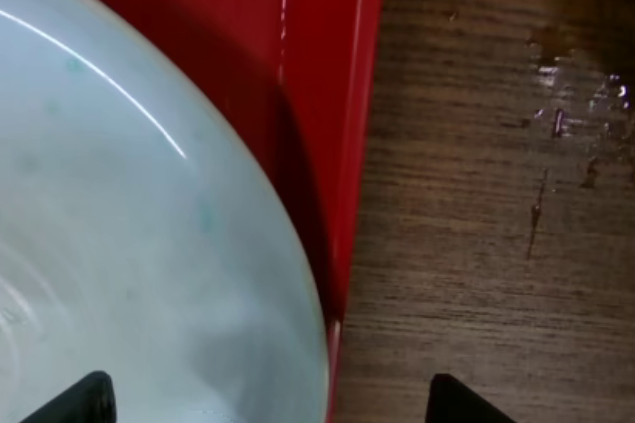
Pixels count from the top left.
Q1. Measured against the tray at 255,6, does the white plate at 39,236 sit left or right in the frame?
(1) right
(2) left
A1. 2

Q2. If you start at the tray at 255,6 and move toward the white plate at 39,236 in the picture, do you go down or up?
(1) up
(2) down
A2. 2

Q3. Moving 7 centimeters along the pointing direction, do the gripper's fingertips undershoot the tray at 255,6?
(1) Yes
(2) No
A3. 2

